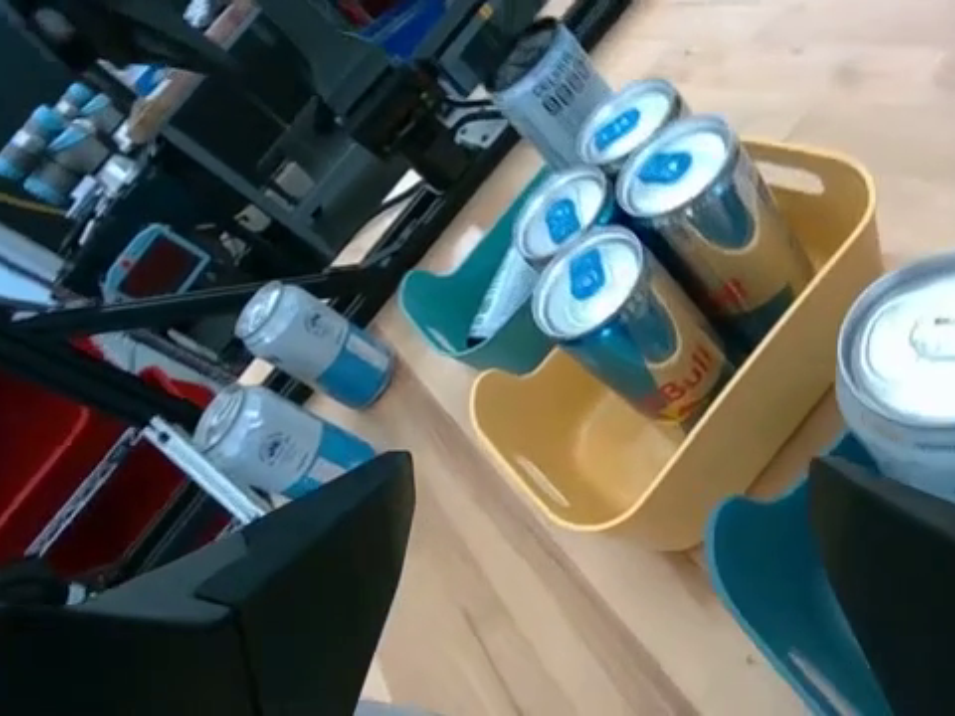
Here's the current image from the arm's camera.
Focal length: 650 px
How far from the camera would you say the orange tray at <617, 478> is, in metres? It's 0.365 m away.
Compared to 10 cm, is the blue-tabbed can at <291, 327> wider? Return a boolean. false
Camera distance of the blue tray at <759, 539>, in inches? I'd say 9.6 in.
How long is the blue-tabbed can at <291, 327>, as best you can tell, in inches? Around 5.1 in, longest side.
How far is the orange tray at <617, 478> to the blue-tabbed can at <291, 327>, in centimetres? They're about 29.4 cm apart.
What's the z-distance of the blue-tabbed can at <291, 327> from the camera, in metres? Close to 0.505 m.
